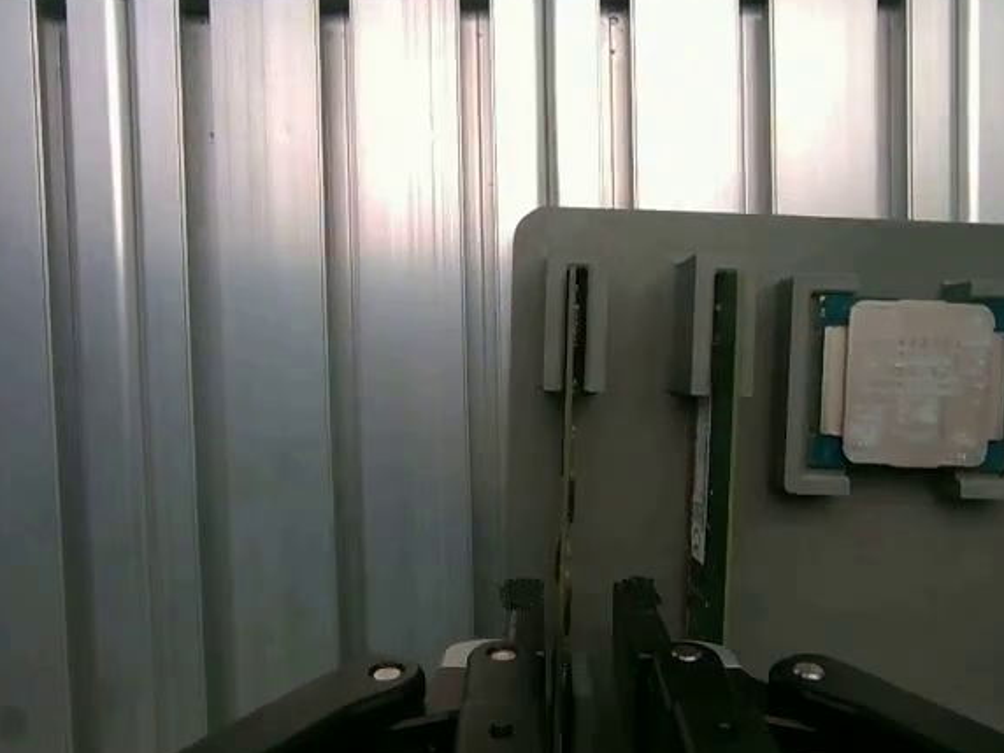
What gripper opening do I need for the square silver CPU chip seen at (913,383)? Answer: 1.7 inches
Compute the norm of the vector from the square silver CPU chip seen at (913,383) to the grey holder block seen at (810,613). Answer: 2.7 inches
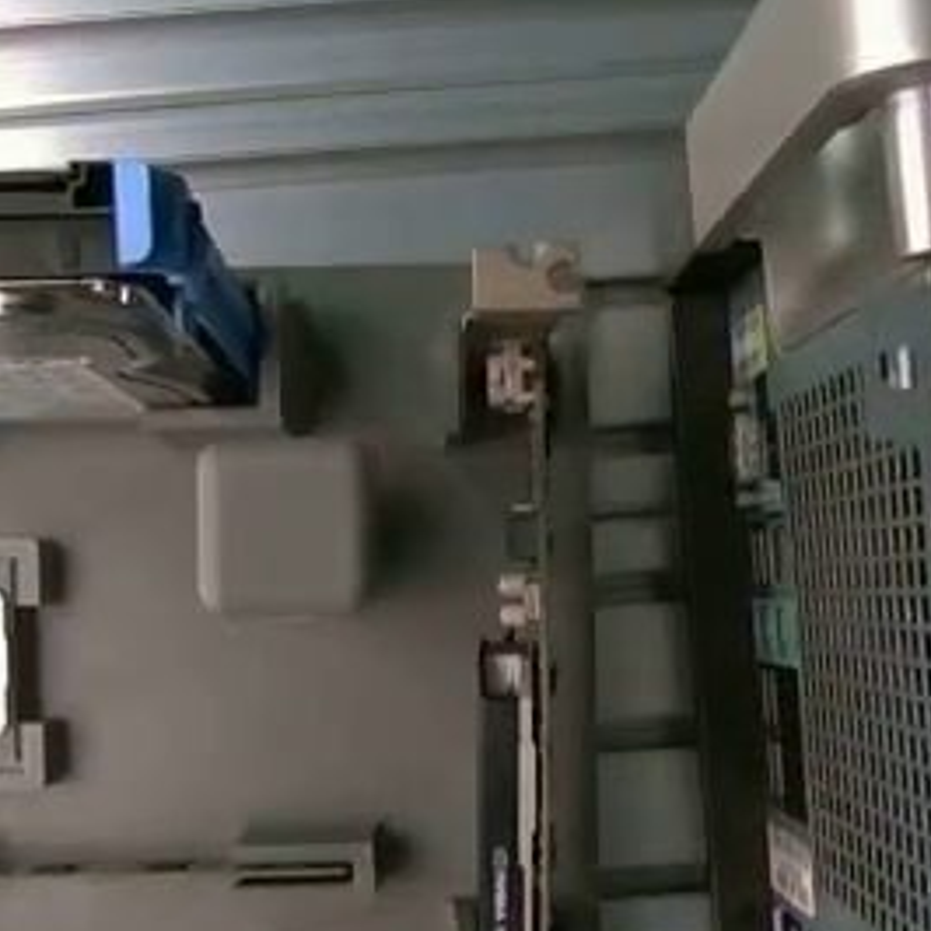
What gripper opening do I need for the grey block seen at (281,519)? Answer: 1.1 inches
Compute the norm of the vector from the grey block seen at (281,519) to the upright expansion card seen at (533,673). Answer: 3.4 inches
